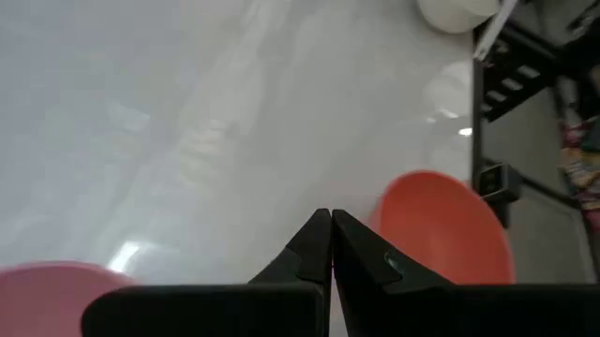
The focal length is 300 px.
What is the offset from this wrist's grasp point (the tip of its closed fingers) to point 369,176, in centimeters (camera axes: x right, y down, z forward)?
(7.4, -1.2, 27.5)

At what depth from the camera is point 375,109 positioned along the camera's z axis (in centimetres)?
43.8

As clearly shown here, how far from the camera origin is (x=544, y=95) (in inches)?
94.03

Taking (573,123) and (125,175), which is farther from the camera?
(573,123)

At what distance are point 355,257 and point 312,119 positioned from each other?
0.331 m

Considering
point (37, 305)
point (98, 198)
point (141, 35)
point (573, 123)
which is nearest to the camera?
point (37, 305)

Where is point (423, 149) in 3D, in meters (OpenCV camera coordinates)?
(0.172, -0.031, 0.433)

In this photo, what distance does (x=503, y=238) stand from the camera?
0.313 meters

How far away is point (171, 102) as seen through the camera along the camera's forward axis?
33.2 cm

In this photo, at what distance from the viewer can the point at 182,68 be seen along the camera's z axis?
0.355 metres

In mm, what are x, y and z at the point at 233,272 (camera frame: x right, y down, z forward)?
(-64, 94, 280)

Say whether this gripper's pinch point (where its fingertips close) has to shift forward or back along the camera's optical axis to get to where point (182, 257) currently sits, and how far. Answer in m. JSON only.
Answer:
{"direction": "forward", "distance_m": 0.160}

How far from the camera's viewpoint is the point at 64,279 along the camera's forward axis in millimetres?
193

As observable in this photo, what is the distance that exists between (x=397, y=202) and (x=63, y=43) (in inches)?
15.48

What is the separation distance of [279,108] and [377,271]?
13.24 inches

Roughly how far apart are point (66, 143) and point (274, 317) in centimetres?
32.4

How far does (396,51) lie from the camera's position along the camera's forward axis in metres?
0.516

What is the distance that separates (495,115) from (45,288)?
0.918 metres

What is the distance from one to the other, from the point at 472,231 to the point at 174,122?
1.131 feet

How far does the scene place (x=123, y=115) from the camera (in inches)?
12.06

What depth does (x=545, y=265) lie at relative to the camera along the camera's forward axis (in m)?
1.534

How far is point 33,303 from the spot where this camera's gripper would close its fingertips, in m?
0.211

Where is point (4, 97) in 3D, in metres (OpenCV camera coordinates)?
(-0.270, -0.066, 0.272)

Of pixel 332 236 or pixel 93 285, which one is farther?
pixel 93 285

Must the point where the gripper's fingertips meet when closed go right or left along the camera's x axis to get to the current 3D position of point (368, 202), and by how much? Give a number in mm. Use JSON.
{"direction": "right", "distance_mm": 70}

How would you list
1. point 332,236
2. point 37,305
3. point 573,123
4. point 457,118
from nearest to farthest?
point 332,236 < point 37,305 < point 457,118 < point 573,123

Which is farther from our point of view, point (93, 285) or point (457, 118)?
point (457, 118)
